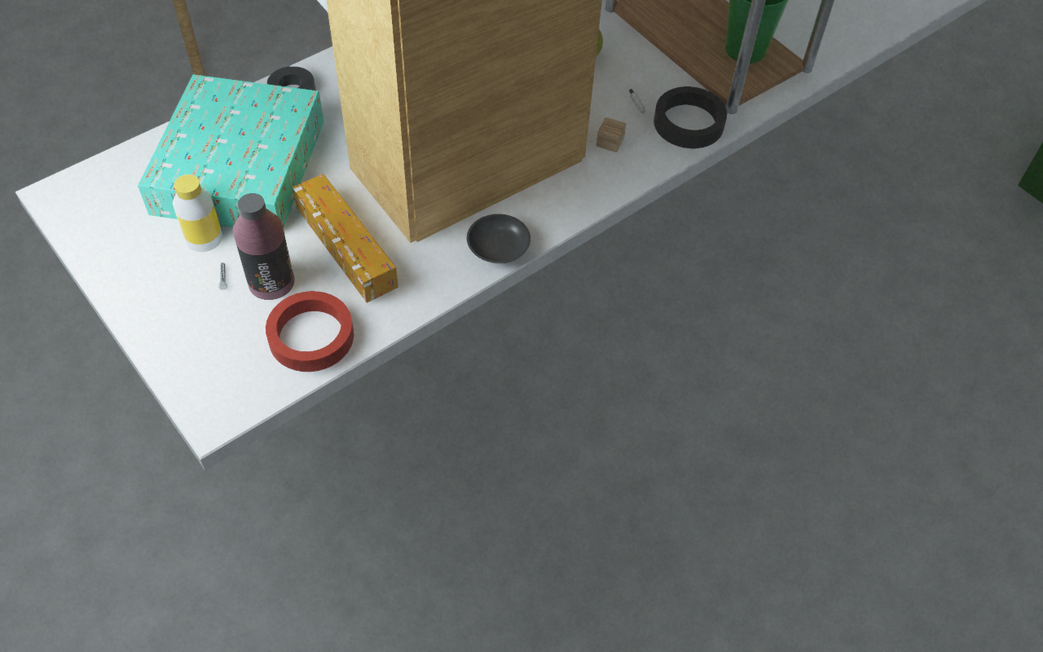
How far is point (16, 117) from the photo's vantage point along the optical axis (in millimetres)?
2632

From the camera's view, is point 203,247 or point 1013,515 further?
point 1013,515

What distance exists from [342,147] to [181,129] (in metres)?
0.212

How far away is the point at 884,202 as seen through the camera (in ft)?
8.372

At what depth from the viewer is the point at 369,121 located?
131.3 centimetres

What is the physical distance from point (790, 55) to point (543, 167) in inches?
17.78

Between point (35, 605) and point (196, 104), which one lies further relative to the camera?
point (35, 605)

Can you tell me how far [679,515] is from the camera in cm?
206.5

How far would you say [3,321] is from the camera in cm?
228.1

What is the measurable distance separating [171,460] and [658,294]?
1.068 metres

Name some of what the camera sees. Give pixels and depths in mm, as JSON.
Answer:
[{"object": "bowl", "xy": [498, 238], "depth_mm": 1400}, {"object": "plug", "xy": [637, 101], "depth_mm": 1550}]

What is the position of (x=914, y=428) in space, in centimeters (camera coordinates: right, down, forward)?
(79.5, 20.7, 219.3)

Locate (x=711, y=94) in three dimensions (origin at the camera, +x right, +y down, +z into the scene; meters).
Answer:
(0.270, -0.328, 1.541)

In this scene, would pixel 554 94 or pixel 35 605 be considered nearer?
pixel 554 94

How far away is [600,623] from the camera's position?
1.936m

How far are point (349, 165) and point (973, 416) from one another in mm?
1430

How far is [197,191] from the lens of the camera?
131.0 centimetres

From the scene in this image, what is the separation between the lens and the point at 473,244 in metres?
1.386
